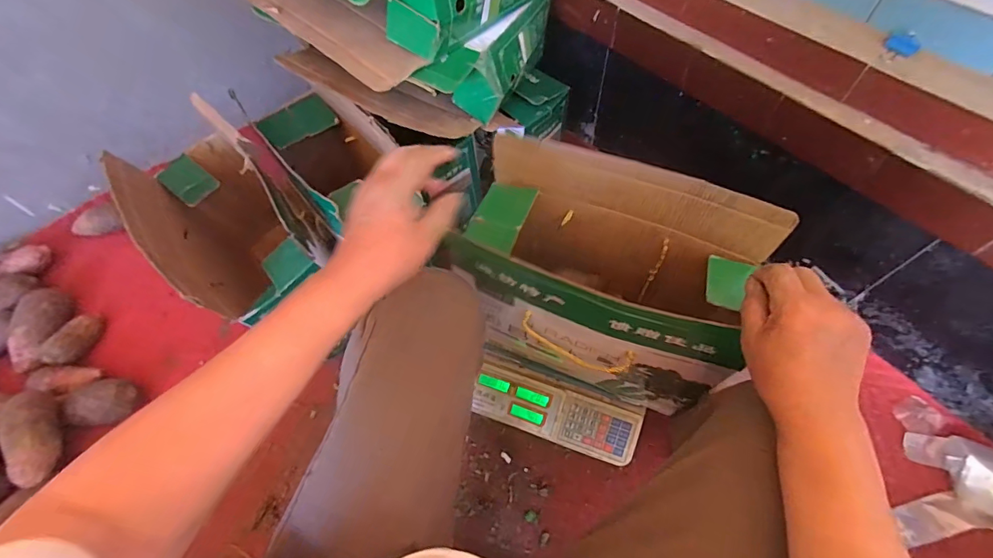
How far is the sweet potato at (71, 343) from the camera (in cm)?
86.0
